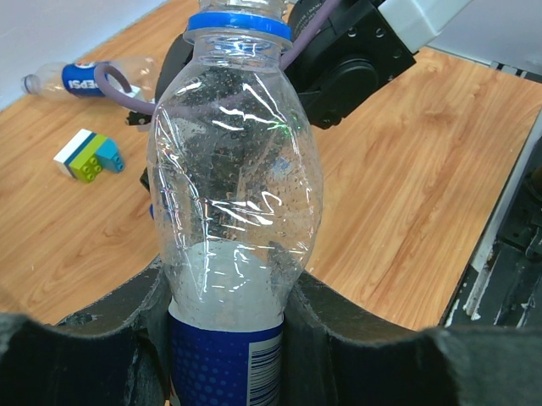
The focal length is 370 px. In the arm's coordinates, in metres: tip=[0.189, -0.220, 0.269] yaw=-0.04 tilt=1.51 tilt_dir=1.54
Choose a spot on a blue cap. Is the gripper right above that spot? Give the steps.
Blue cap: pixel (210, 19)
Spot straight below the gripper: (227, 249)
Offset right in the picture ~ 0.003 m
Offset up in the picture ~ 0.021 m
Picture right, in the arm's axes = (cos(yaw), sin(yaw)) = (cos(-0.04), sin(-0.04)) = (0.999, -0.040)
Picture up, in the arm's axes = (-sin(yaw), cos(yaw)) = (0.040, 0.999)
Move = offset right * picture right + offset up * picture up = 0.003 * (0.999, -0.040) + 0.021 * (0.040, 0.999) = (0.004, 0.021) m
Goal = tip + move = (0.189, -0.220) + (0.004, 0.021) = (0.193, -0.199) m
Length of the move = sqrt(0.004**2 + 0.021**2) = 0.021 m
Lined up (within 0.02 m)? 0.021 >= 0.02, so no
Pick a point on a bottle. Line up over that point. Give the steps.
Bottle: pixel (233, 158)
Spot straight below the gripper: (227, 249)
Offset right in the picture ~ 0.007 m
Offset up in the picture ~ -0.010 m, after correcting for the viewing angle (in raw pixels, the point is above the landing spot)
Picture right, in the arm's axes = (cos(yaw), sin(yaw)) = (cos(-0.04), sin(-0.04)) = (0.999, -0.040)
Picture up, in the arm's axes = (-sin(yaw), cos(yaw)) = (0.040, 0.999)
Move = offset right * picture right + offset up * picture up = 0.007 * (0.999, -0.040) + (-0.010) * (0.040, 0.999) = (0.007, -0.010) m
Goal = tip + move = (0.189, -0.220) + (0.007, -0.010) = (0.196, -0.230) m
Length of the move = sqrt(0.007**2 + (-0.010)**2) = 0.012 m
Lined up before moving (within 0.02 m)? 0.012 < 0.02, so yes
